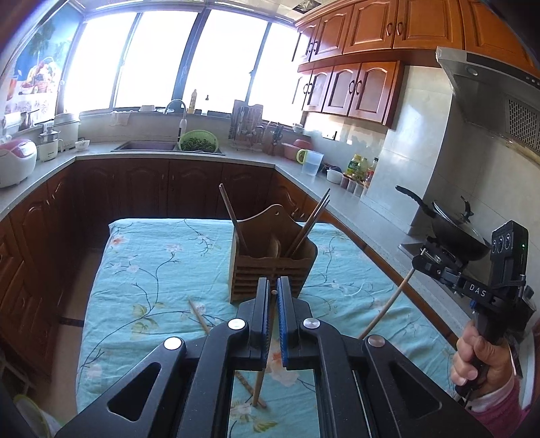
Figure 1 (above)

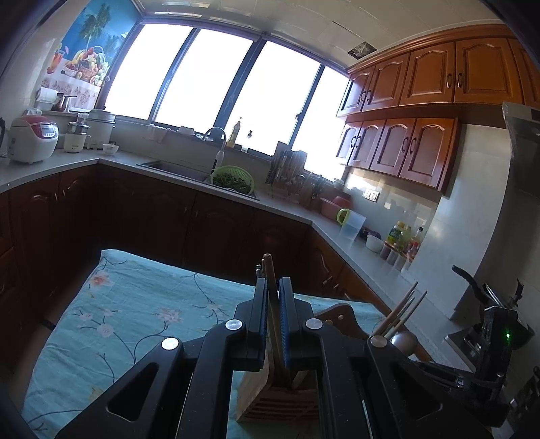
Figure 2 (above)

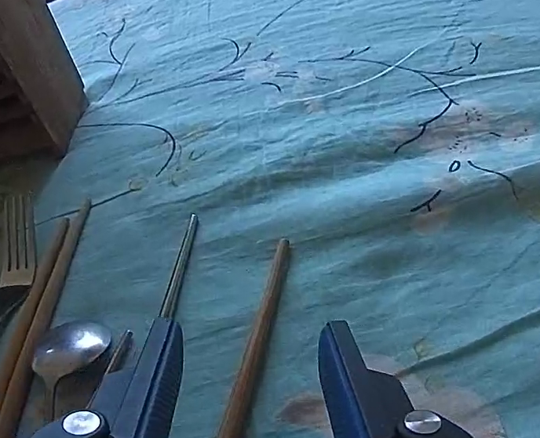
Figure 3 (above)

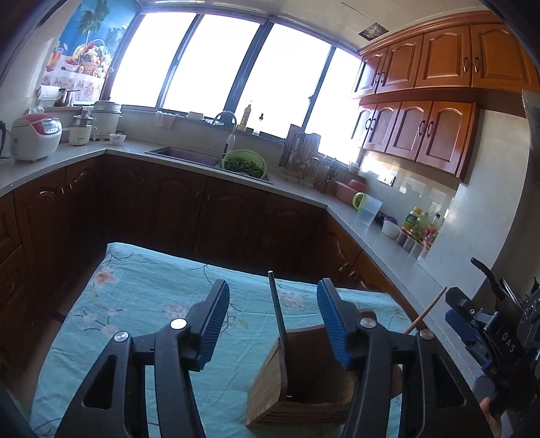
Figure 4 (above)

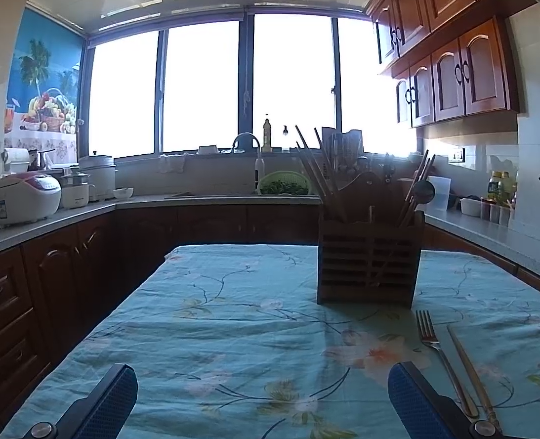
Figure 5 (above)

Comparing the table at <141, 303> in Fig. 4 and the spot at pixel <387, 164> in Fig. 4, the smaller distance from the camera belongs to the table at <141, 303> in Fig. 4.
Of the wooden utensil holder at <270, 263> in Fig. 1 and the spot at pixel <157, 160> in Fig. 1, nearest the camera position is the wooden utensil holder at <270, 263> in Fig. 1.
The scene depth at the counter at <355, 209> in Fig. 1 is 918 mm.
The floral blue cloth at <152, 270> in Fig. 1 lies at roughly 418 mm from the camera.
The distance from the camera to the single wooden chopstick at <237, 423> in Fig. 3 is 140 mm.
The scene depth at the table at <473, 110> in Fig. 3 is 205 mm.
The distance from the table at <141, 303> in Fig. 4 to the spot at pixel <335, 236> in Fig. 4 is 1009 mm.
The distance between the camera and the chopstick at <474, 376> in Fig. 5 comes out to 245 mm.
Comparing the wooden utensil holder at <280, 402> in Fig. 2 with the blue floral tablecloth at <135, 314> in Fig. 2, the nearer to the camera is the wooden utensil holder.
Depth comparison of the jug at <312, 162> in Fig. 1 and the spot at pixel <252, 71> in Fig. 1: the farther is the spot at pixel <252, 71> in Fig. 1.
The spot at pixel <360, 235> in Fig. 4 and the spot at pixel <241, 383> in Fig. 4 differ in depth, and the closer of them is the spot at pixel <241, 383> in Fig. 4.
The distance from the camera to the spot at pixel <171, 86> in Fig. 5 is 2192 mm.
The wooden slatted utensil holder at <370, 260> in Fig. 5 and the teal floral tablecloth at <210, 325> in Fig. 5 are 218 mm apart.
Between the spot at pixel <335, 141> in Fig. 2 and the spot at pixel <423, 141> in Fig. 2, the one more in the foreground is the spot at pixel <423, 141> in Fig. 2.
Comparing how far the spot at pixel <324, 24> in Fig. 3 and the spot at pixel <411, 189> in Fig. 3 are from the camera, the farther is the spot at pixel <324, 24> in Fig. 3.
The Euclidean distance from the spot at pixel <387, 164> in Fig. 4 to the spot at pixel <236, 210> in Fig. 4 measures 1270 mm.
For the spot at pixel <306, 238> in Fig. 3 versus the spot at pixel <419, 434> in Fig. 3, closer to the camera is the spot at pixel <419, 434> in Fig. 3.
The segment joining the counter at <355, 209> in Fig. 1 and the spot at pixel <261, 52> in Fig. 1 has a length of 1797 mm.
